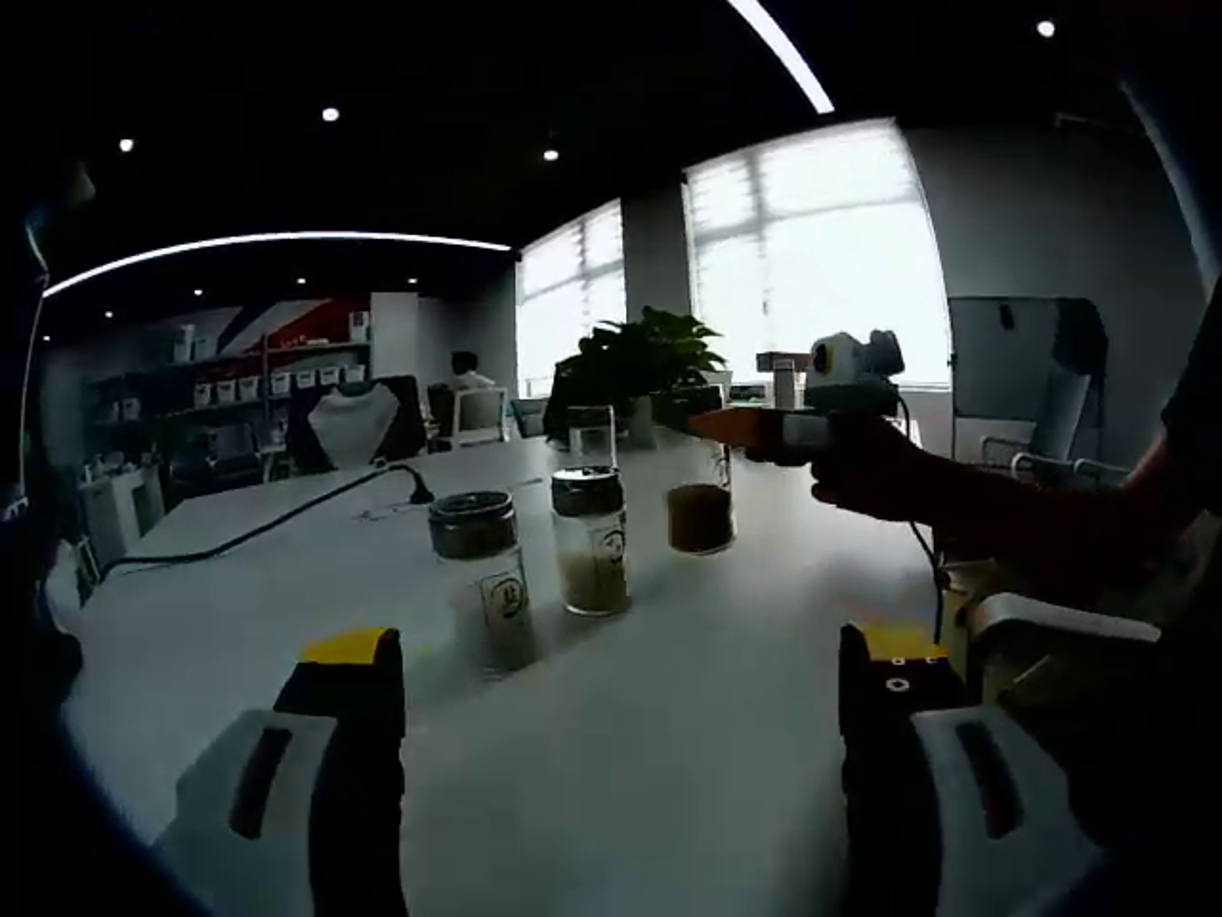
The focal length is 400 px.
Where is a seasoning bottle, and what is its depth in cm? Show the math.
Location: (587, 495)
Edges: (555, 543), (624, 538)
Apparent span = sqrt((624 - 555)^2 + (543 - 538)^2) = 69 px
Real span ≈ 4.2 cm
Distance = focal length * real span / apparent span = 400 * 4.2 / 69 = 24.3 cm
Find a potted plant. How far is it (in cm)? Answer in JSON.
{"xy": [631, 362], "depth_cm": 100.7}
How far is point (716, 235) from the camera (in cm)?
247.1
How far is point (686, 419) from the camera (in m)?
0.268
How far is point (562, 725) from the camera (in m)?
0.143
